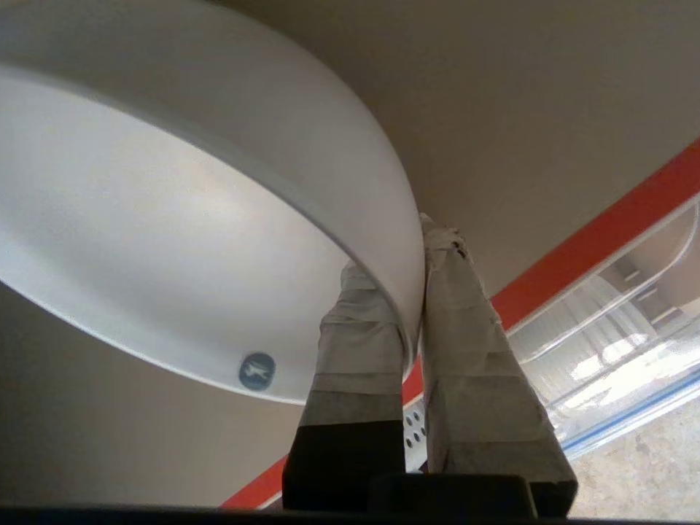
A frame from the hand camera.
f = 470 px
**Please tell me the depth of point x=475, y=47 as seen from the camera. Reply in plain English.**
Its depth is about 0.138 metres.

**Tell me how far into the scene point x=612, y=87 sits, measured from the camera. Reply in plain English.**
Point x=612, y=87 sits about 0.118 metres away.

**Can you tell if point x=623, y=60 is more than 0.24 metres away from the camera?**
nope

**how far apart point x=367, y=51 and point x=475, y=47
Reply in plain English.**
roughly 0.037 metres

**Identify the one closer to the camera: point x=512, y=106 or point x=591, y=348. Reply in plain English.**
Looks like point x=512, y=106.

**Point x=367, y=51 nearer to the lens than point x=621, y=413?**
yep

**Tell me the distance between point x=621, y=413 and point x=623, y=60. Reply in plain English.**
roughly 0.247 metres

